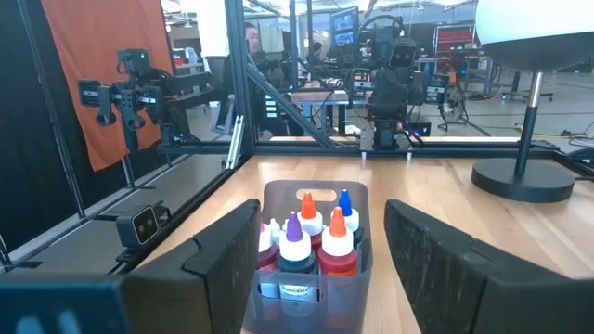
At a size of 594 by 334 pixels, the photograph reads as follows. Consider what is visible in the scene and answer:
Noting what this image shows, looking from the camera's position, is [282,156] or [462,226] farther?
[282,156]

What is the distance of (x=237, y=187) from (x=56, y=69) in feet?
7.671

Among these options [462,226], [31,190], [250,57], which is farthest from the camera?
[31,190]

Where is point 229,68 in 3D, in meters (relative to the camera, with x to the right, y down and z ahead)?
(-0.177, -0.264, 0.806)

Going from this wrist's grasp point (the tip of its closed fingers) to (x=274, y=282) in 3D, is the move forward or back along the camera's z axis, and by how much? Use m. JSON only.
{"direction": "forward", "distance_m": 0.147}

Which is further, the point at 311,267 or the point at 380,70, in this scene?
the point at 380,70

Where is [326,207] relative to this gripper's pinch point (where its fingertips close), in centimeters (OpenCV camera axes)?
(3.1, 3.6, 31.4)

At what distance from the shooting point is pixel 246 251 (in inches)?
3.40

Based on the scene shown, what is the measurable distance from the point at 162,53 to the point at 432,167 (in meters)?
2.974

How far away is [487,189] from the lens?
55.9cm

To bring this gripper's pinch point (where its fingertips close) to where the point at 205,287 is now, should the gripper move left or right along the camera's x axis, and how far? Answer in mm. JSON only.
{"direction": "left", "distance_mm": 28}

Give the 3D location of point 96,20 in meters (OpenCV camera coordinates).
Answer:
(-1.490, -1.093, 2.240)

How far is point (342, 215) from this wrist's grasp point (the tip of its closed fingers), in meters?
0.157

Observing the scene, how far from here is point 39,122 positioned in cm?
208.1

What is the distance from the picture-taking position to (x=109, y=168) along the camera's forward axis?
9.015 ft

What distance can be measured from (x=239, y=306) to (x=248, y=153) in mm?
781

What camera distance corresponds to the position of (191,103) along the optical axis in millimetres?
797

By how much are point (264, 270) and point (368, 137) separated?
617 mm

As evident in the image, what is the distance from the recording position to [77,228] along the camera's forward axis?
2.242 metres

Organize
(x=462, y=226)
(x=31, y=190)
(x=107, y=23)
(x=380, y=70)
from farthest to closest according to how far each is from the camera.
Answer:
1. (x=107, y=23)
2. (x=31, y=190)
3. (x=380, y=70)
4. (x=462, y=226)

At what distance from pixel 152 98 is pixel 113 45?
87.11 inches

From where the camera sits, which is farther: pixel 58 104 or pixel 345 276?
pixel 58 104

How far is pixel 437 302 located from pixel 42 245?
2.630 m

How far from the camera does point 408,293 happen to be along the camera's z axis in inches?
3.58

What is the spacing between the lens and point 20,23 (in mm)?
1926

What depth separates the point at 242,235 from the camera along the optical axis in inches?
3.23

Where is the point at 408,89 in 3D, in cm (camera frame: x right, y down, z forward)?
(21.6, -15.0, 58.4)
